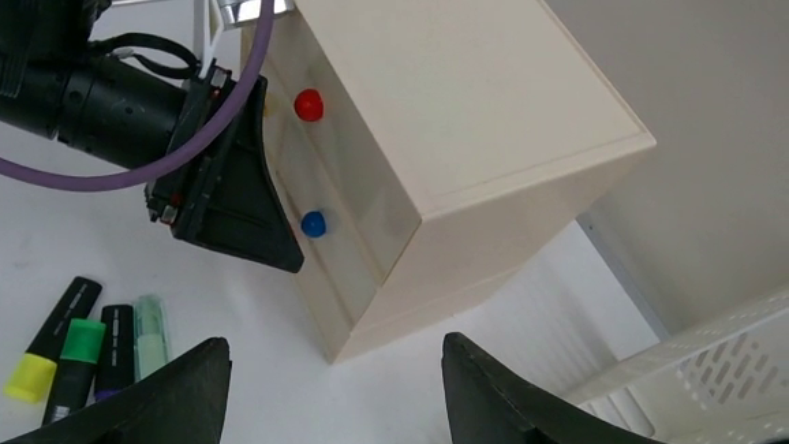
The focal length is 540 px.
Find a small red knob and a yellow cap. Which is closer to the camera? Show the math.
Small red knob: pixel (307, 103), depth ≈ 31.8 cm
Yellow cap: pixel (29, 383), depth ≈ 39.2 cm
Depths: 31.8 < 39.2
Closer to the camera: small red knob
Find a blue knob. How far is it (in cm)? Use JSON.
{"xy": [314, 226], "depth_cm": 37.8}
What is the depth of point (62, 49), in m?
0.248
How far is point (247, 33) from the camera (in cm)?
38.2
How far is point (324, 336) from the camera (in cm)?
46.1
